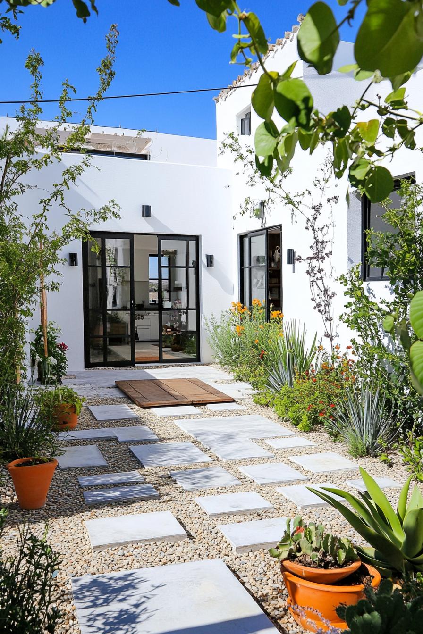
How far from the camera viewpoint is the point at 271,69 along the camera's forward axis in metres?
8.12

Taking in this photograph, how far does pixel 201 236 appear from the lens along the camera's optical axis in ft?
34.1

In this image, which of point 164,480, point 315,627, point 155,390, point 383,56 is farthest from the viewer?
point 155,390

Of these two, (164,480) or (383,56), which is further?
(164,480)

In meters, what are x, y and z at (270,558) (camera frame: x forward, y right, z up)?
(2.94, 0.32, -1.30)

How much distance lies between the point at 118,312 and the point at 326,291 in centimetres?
430

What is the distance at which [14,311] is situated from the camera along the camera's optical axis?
4.16 m

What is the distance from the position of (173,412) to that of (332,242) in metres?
2.90

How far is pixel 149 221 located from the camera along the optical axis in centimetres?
1002

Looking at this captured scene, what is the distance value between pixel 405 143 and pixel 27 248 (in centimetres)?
363

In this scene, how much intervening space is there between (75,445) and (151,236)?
27.9 ft

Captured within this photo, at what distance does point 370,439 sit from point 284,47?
5985mm

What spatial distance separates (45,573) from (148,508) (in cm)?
167

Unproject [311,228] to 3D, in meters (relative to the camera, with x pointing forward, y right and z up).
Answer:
(7.44, 1.36, 1.21)

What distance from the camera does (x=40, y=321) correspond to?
9.34 meters

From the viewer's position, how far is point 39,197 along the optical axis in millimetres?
9164

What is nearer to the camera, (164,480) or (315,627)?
(315,627)

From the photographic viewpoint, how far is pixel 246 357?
28.4 ft

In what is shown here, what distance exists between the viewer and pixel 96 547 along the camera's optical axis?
300cm

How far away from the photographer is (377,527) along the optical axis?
8.27 ft

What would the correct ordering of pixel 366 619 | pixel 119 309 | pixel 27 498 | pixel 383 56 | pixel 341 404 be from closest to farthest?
pixel 383 56 → pixel 366 619 → pixel 27 498 → pixel 341 404 → pixel 119 309

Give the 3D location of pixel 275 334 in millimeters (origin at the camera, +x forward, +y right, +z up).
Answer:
(7852, 922, -255)

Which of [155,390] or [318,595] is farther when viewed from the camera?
[155,390]
